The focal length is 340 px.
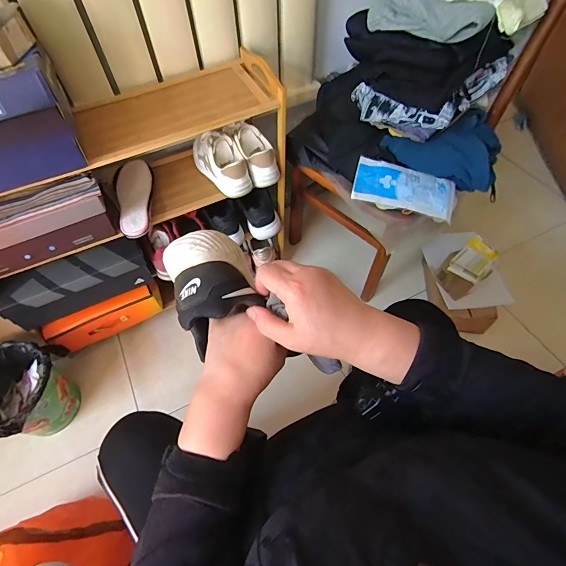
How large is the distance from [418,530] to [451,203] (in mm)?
732

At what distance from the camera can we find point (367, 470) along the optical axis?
27.7 centimetres

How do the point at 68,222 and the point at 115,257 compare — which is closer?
the point at 68,222

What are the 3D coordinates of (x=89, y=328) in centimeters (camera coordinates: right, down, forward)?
(-58.2, 13.5, 98.9)

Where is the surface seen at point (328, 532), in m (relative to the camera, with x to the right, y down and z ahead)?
(0.030, 0.168, 0.231)

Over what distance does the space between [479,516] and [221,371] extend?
234mm

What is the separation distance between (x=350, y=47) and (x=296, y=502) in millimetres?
954

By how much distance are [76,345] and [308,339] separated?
0.935 meters

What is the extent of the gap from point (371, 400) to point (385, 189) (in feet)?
1.853

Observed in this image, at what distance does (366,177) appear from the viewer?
817 millimetres

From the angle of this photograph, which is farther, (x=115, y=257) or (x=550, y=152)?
(x=550, y=152)

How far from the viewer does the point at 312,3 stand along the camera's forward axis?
87.2 cm

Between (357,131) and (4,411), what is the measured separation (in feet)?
3.922

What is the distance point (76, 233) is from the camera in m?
0.747

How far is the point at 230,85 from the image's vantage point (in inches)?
31.36

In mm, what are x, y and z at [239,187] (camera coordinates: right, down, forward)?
(-110, -236, 841)

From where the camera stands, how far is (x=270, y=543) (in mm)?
250

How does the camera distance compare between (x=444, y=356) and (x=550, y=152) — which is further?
(x=550, y=152)

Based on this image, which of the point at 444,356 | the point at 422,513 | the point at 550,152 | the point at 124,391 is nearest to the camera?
the point at 422,513

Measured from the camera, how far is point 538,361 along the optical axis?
110.3 cm

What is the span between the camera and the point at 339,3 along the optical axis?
0.926 metres

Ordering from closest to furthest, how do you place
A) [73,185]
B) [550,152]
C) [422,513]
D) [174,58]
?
[422,513], [73,185], [174,58], [550,152]

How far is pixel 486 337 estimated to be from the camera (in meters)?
1.153
